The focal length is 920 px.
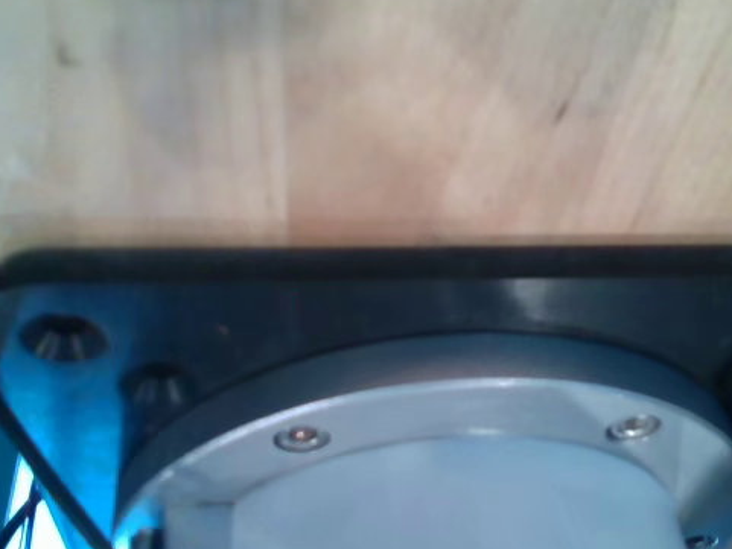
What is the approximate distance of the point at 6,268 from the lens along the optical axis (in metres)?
0.129

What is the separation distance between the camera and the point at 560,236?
0.442 ft

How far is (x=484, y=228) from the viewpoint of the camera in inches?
5.20

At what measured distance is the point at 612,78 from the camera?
0.114 metres

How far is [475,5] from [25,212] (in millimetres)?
64

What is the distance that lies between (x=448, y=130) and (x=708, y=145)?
0.036m

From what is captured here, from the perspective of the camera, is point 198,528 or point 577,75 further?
point 198,528

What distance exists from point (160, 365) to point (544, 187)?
0.063m

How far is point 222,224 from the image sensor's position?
128mm

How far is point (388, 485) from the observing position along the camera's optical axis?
0.139 meters

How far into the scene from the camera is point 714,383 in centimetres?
15.8

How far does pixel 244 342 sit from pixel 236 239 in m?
0.017

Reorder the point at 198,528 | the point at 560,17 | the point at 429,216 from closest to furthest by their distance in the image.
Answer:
the point at 560,17, the point at 429,216, the point at 198,528

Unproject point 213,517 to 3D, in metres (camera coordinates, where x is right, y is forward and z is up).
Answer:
(-0.025, 0.153, -0.040)

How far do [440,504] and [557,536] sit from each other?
0.059 ft

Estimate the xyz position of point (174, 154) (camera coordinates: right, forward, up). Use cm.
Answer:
(-2.4, 11.8, 1.5)

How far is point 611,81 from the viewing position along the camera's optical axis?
114 mm

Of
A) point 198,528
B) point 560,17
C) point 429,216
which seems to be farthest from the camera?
point 198,528

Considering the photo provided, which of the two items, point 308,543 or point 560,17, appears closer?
point 560,17

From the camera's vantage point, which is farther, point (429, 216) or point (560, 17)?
point (429, 216)

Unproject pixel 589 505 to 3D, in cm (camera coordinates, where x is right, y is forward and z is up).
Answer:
(3.5, 14.2, -3.6)

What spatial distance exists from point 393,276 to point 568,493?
0.044m

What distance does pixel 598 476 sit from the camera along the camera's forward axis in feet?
0.483
